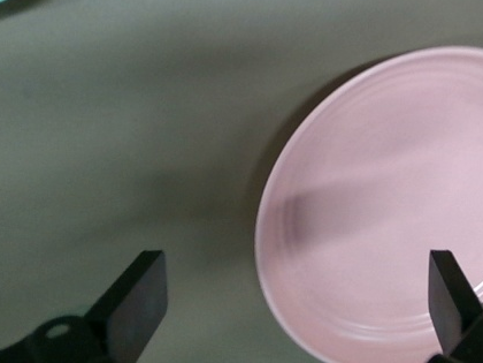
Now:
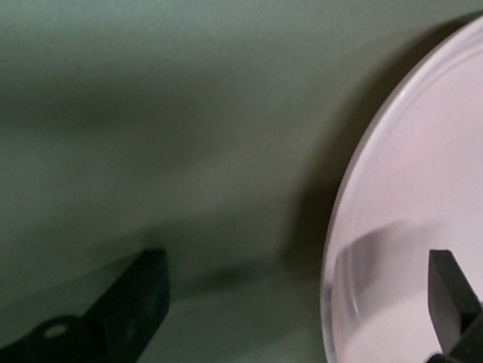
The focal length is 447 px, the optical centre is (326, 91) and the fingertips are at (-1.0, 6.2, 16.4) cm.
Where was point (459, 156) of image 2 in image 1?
[376, 148]
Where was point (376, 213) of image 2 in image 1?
[307, 181]
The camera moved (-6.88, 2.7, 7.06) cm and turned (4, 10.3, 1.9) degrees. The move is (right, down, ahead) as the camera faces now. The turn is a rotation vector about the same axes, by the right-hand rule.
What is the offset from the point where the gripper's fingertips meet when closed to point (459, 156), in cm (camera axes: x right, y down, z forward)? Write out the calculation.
Same point in image 1: (376, 148)
Lens distortion: small
With the camera's turn undone = (376, 148) rotated by (-4, -10.3, -1.9) degrees = (298, 179)
Shift in x = 298 − 459 = -161 px
Pixels from centre = 298 − 326 = -28 px
Depth = (focal length × move right − pixels from centre × move ahead) / shift = (447 × (-6.88) − (-28) × 7.06) / (-161) = (-3075.36 − (-197.68)) / (-161) = -2877.68 / (-161) = 17.9 cm
Right of the camera = (x − centre x) × depth / focal length = (459 − 326) × 17.9 / 447 = 5.3 cm
Down from the camera = (y − centre y) × depth / focal length = (156 − 91) × 17.9 / 447 = 2.6 cm
From the fingertips = (right, down, depth) − fingertips = (5.3, 2.6, 17.9) − (-1.0, 6.2, 16.4) = (6.3, -3.6, 1.5) cm
Between the fingers? no
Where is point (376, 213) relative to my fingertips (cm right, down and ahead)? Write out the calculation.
Same point in image 1: (307, 181)
Lens distortion: small
With the camera's turn undone = (307, 181) rotated by (-4, -10.3, -1.9) degrees = (228, 219)
Shift in x = 228 − 376 = -148 px
Pixels from centre = 228 − 326 = -98 px
Depth = (focal length × move right − pixels from centre × move ahead) / shift = (447 × (-6.88) − (-98) × 7.06) / (-148) = (-3075.36 − (-691.88)) / (-148) = -2383.48 / (-148) = 16.1 cm
Right of the camera = (x − centre x) × depth / focal length = (376 − 326) × 16.1 / 447 = 1.8 cm
Down from the camera = (y − centre y) × depth / focal length = (213 − 91) × 16.1 / 447 = 4.4 cm
From the fingertips = (right, down, depth) − fingertips = (1.8, 4.4, 16.1) − (-1.0, 6.2, 16.4) = (2.8, -1.8, -0.3) cm
Between the fingers? maybe
